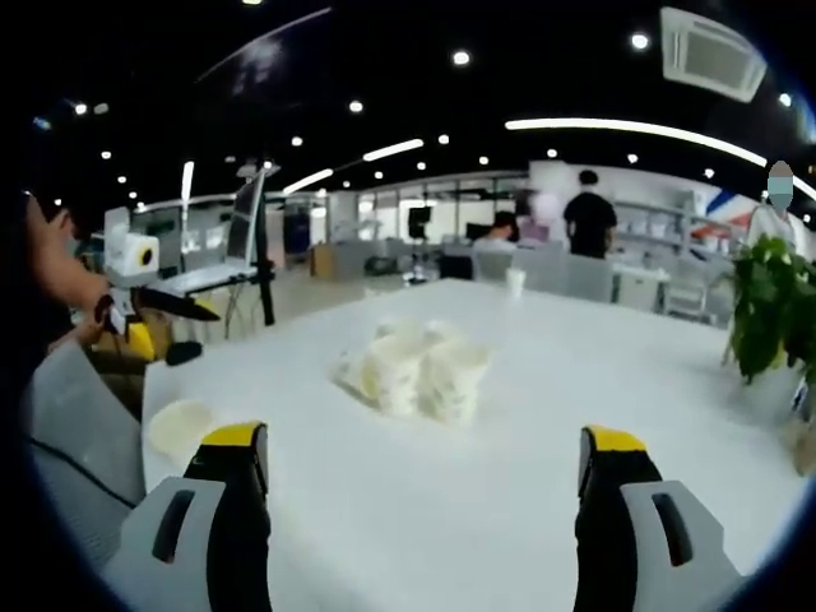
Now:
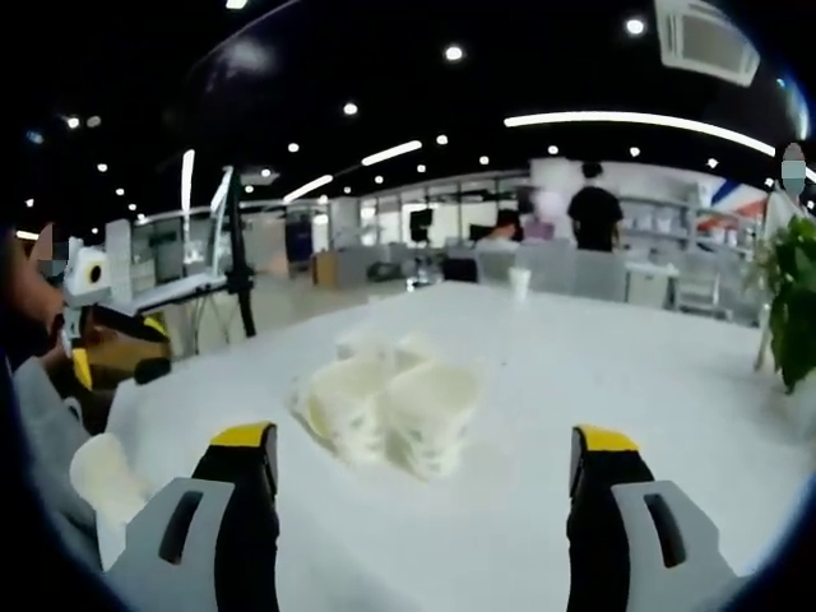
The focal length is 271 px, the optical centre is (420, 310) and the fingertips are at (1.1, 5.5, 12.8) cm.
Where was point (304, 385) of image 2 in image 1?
[357, 355]
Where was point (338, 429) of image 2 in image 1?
[388, 386]
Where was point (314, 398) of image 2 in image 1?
[370, 361]
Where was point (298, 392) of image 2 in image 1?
[350, 361]
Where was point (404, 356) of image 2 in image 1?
[432, 335]
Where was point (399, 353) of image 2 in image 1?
[427, 334]
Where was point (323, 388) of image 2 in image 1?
[379, 353]
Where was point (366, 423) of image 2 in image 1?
[411, 380]
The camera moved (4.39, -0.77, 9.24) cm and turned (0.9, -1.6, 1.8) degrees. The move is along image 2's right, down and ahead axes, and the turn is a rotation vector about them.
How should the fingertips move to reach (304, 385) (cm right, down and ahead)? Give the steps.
Match in image 1: (357, 355)
Lens distortion: too large to triangulate
Depth by eye ≈ 25.4 cm
Right of the camera ≈ -12.0 cm
Down from the camera ≈ 7.8 cm
From the fingertips = (right, down, depth) - fingertips = (-12.0, 7.8, 25.4) - (1.1, 5.5, 12.8) = (-13.1, 2.3, 12.6) cm
Between the fingers? no
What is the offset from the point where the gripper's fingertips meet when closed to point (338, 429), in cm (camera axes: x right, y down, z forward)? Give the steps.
Match in image 1: (388, 386)
Lens distortion: too large to triangulate
Depth by eye ≈ 20.3 cm
Right of the camera ≈ -6.8 cm
Down from the camera ≈ 9.9 cm
From the fingertips = (right, down, depth) - fingertips = (-6.8, 9.9, 20.3) - (1.1, 5.5, 12.8) = (-7.9, 4.4, 7.5) cm
Between the fingers? no
